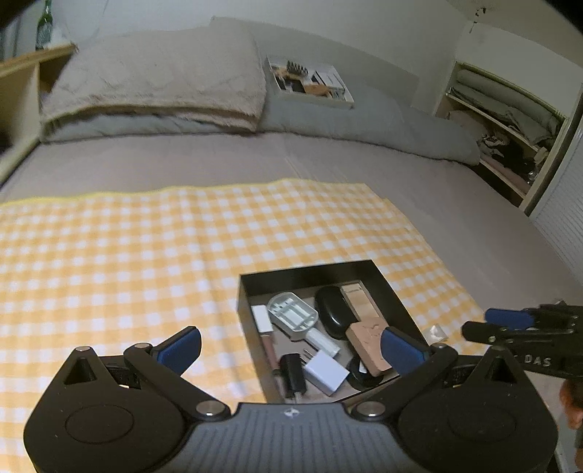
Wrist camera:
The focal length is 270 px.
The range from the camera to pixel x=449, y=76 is 46.4 inches.
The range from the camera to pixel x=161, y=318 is 12.8 inches.
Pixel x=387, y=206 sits 26.7 inches from the camera.
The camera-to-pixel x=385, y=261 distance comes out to 20.1 inches.
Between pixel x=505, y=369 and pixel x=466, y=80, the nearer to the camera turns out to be pixel x=505, y=369.
